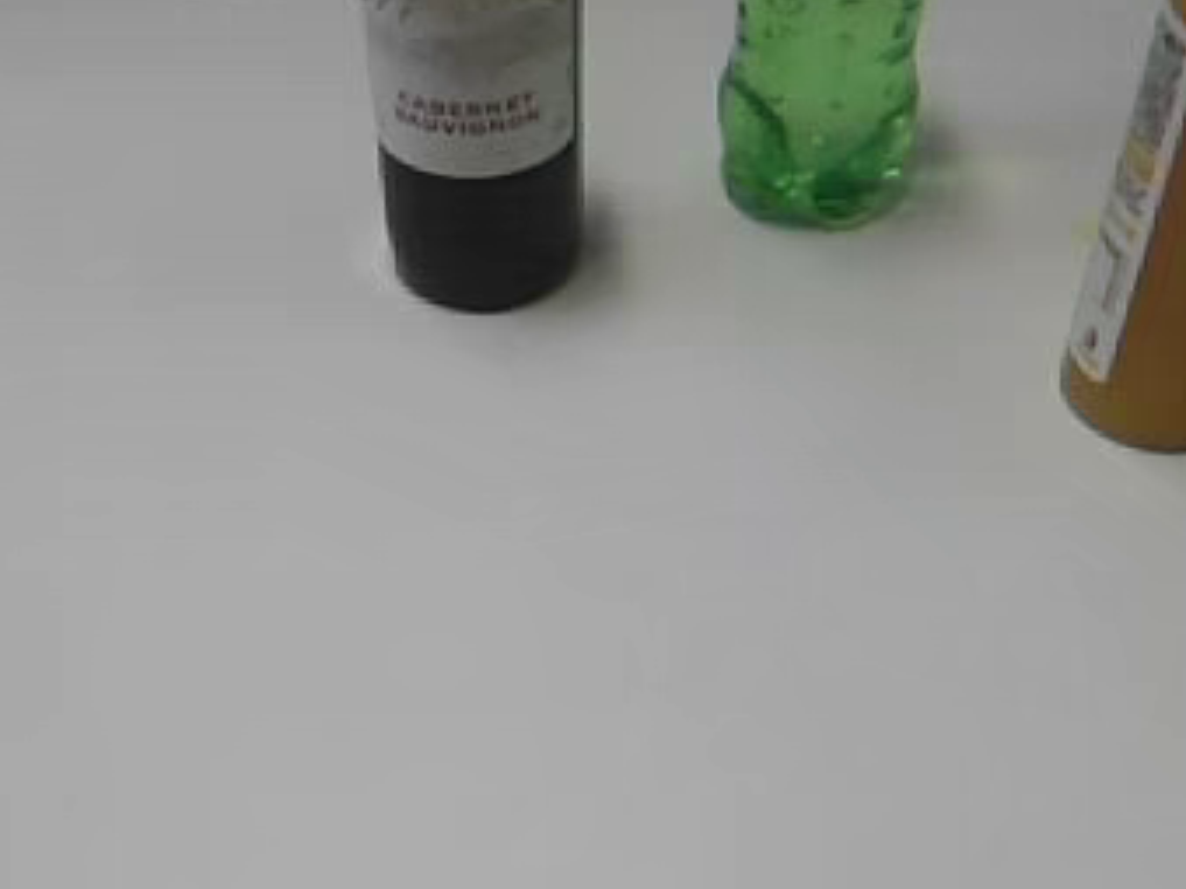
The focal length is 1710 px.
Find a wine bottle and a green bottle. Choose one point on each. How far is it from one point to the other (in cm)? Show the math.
Wine bottle: pixel (470, 110), depth ≈ 49.3 cm
Green bottle: pixel (827, 57), depth ≈ 51.7 cm
Difference in the image plane ≈ 10.9 cm
Depth difference = 51.7 - 49.3 = 2.4 cm
Total distance = √(difference in the image plane² + depth difference²) = √(10.9² + 2.4²) = 11.2 cm
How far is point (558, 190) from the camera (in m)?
0.526
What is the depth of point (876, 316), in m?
0.529
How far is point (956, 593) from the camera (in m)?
0.454
